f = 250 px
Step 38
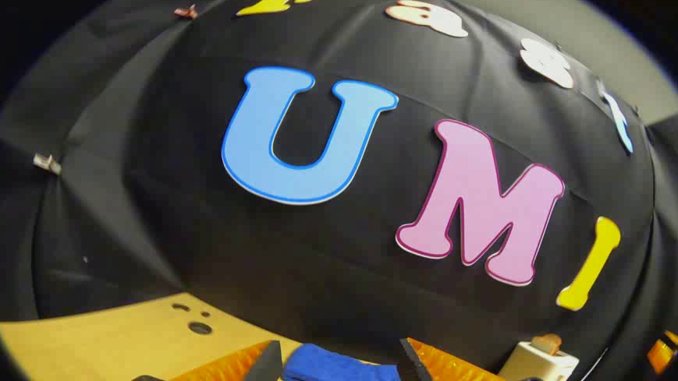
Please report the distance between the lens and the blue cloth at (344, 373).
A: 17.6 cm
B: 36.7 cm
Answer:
B
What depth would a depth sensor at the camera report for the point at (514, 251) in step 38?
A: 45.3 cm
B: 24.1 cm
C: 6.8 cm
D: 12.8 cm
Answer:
A
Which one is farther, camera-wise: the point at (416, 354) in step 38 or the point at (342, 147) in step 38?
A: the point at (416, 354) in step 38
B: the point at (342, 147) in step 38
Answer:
B
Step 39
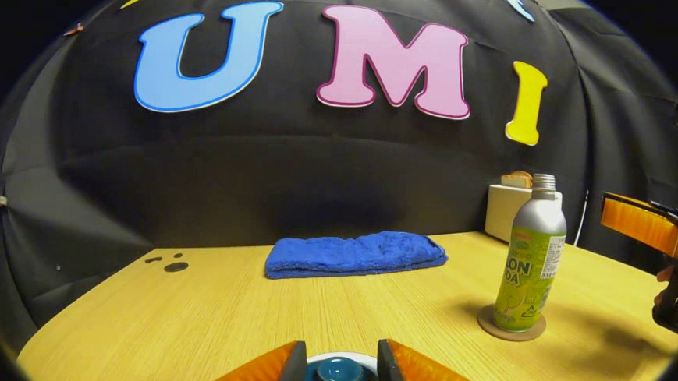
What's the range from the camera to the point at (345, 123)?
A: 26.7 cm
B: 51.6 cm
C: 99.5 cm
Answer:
B
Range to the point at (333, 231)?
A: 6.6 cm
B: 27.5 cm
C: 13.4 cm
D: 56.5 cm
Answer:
D
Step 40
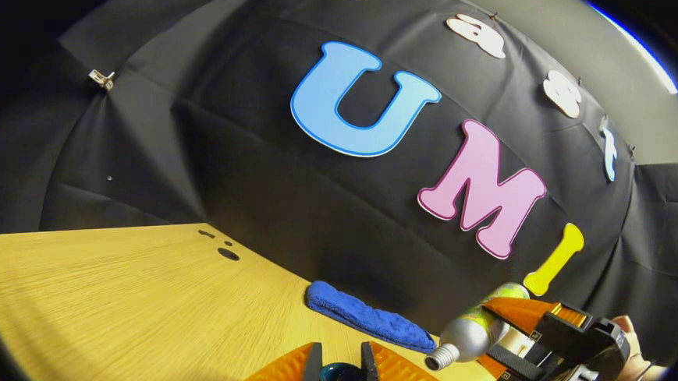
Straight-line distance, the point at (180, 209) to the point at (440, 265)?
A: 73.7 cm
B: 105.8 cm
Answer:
A
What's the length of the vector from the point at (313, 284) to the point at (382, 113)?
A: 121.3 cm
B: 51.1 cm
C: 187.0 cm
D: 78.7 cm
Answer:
B
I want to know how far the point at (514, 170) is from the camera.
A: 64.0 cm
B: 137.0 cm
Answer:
A
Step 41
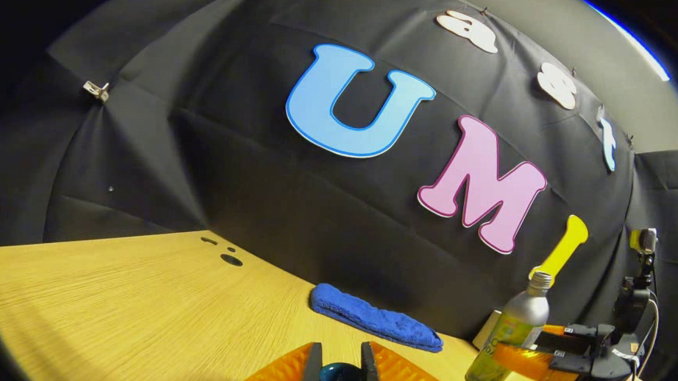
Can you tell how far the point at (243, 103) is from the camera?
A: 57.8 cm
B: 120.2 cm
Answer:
A
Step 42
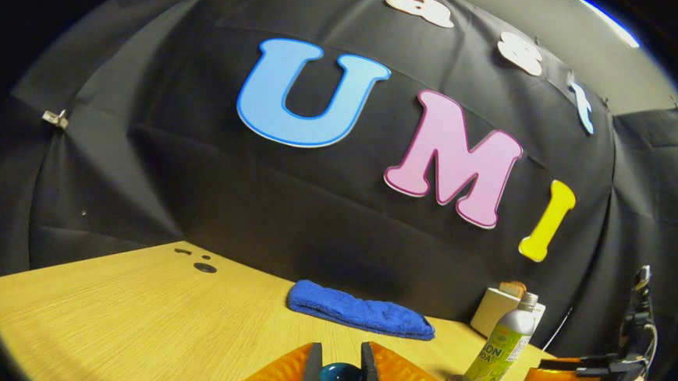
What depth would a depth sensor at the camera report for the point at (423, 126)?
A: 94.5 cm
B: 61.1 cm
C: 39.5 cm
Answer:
B
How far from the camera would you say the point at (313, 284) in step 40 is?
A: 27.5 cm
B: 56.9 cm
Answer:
B
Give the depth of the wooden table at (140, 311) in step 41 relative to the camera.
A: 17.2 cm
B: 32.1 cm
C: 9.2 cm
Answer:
A
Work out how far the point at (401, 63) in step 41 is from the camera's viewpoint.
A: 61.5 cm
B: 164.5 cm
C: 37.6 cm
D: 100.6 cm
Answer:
A
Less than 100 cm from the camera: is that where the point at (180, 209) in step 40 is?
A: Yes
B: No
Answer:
A
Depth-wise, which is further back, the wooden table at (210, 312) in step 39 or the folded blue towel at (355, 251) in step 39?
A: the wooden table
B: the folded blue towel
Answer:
B
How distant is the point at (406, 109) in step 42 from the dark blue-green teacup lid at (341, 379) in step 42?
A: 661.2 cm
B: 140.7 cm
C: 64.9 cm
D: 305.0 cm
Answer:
C
